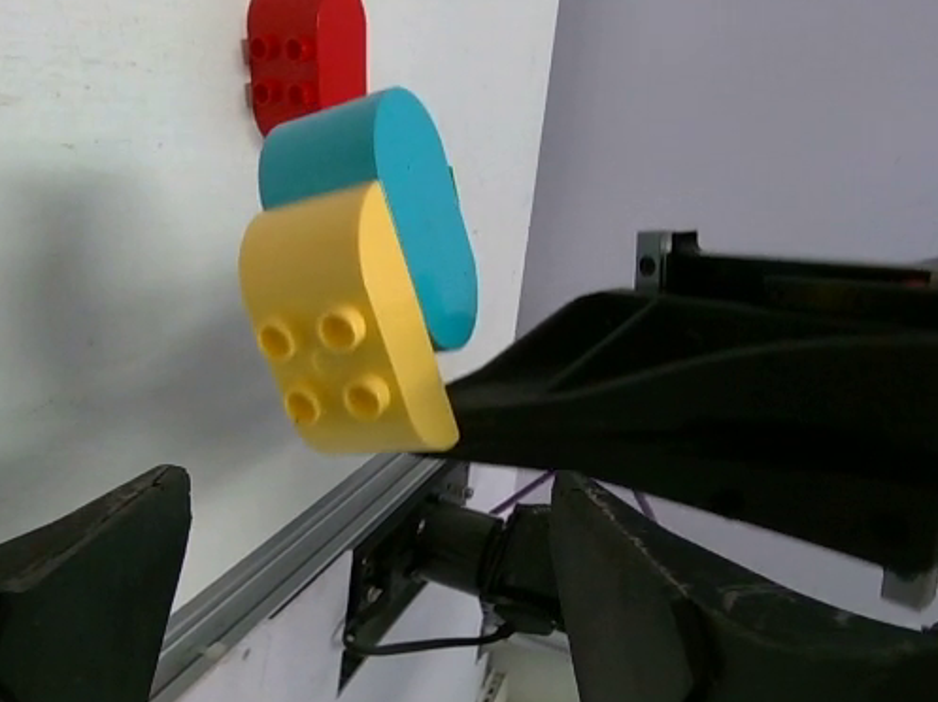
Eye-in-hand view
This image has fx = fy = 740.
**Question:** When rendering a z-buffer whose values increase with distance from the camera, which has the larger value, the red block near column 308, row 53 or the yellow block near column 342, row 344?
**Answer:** the red block

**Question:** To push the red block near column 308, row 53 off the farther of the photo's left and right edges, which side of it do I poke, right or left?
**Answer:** left

